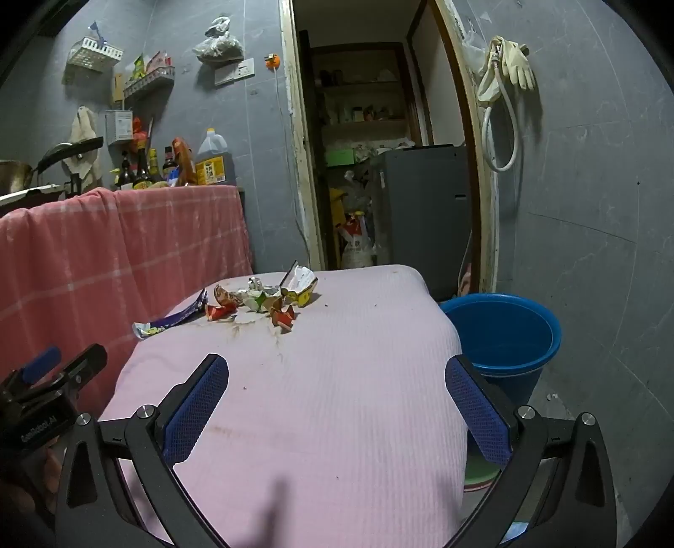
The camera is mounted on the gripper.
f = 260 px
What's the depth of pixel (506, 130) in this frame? 728 millimeters
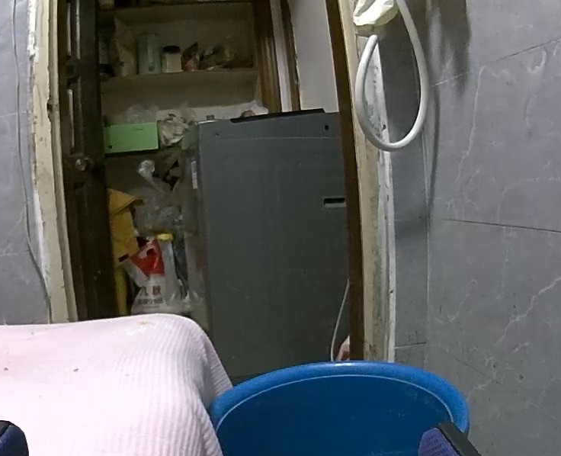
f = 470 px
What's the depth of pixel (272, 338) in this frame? 1403 millimeters
